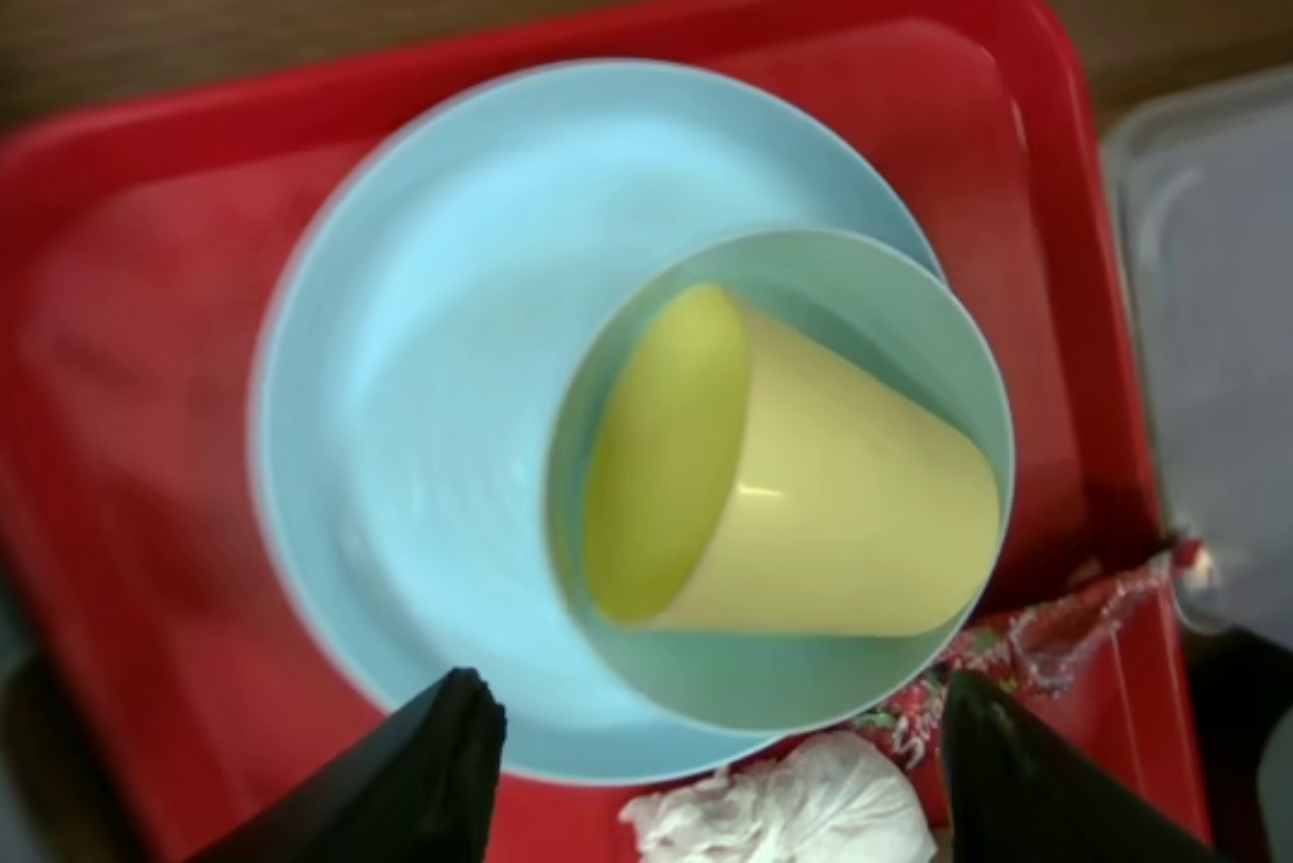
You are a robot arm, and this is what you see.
Query: Give me the longest visible dimension of the small yellow cup @ column 794, row 501. Measure in inches. Round it. Digits only.
Result: 4
Query: In this image, which is closer: the light blue plate @ column 602, row 164 or the small yellow cup @ column 794, row 501?
Result: small yellow cup
Query: Is the breadth of the small yellow cup @ column 794, row 501 smaller than 5.1 inches?
Result: yes
Query: distance camera the red tray @ column 130, row 215
Measure in inches. Round it. Digits only.
Result: 7
